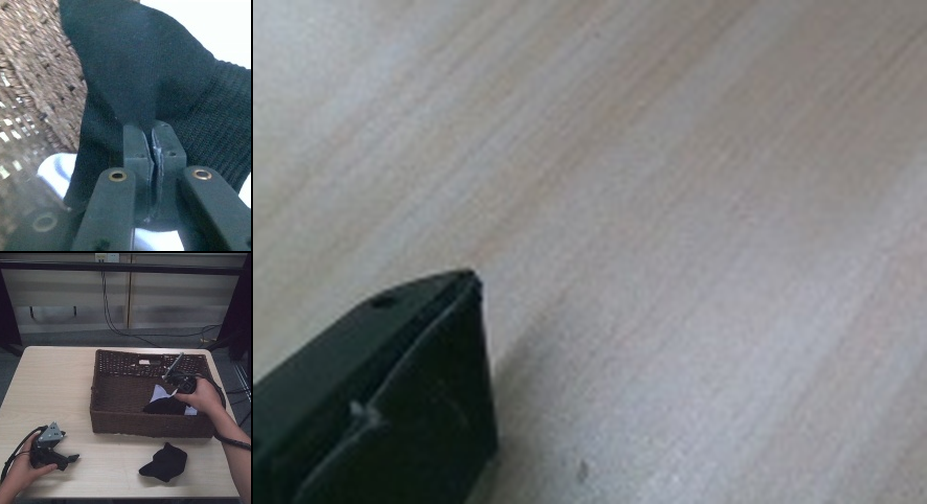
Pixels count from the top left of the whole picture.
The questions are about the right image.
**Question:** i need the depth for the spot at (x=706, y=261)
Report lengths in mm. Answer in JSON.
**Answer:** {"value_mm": 124}

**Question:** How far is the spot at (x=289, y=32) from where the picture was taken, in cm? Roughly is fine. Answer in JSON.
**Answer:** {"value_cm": 16}

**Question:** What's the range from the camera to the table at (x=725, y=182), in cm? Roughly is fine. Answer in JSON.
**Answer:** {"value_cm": 13}

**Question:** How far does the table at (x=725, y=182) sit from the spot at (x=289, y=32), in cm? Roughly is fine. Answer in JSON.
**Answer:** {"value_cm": 8}

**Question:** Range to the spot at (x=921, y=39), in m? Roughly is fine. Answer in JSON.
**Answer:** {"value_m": 0.14}

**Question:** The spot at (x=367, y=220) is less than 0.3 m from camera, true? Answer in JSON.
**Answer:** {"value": true}

